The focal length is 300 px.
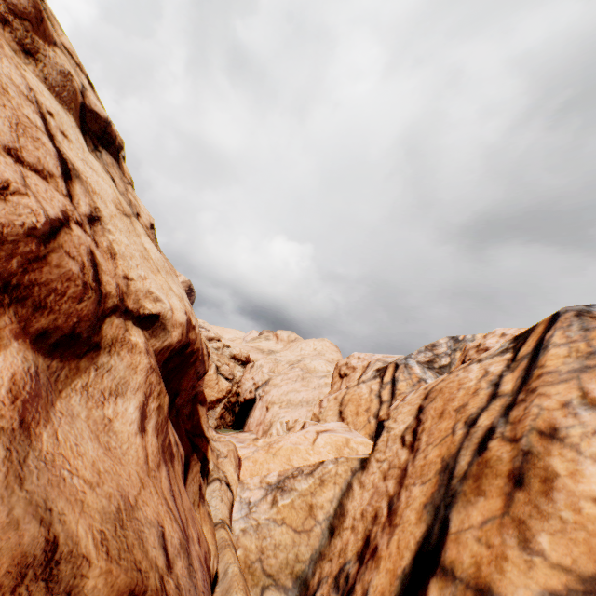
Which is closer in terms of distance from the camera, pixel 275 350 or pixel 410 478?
pixel 410 478

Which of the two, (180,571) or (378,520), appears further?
(378,520)

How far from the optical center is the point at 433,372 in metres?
21.3

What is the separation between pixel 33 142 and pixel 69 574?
508 cm

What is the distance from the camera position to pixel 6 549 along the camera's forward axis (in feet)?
6.44

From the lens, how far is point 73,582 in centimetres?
232

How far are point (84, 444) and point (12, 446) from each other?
3.47 feet

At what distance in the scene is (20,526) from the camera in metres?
2.04

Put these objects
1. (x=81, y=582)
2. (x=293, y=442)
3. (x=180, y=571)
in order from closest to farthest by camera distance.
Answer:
1. (x=81, y=582)
2. (x=180, y=571)
3. (x=293, y=442)

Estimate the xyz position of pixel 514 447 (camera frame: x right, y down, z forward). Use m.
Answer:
(4.68, 3.23, 6.45)

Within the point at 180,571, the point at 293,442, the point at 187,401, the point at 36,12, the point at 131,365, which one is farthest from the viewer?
the point at 293,442

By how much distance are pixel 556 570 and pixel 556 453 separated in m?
1.94

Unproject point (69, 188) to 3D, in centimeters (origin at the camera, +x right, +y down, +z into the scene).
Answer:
(-371, -178, 484)

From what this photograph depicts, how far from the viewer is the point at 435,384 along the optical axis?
1331 cm

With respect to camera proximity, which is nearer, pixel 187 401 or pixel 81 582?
pixel 81 582

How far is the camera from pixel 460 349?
21.7 metres

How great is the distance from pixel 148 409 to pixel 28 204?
3401mm

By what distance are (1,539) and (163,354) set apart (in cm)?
458

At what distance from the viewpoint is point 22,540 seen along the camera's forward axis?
80.7 inches

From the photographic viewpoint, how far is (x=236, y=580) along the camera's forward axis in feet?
30.5

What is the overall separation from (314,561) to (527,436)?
9.72 metres

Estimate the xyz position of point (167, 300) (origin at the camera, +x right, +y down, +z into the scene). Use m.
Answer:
(-2.98, 0.05, 6.80)

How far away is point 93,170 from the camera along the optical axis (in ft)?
20.9
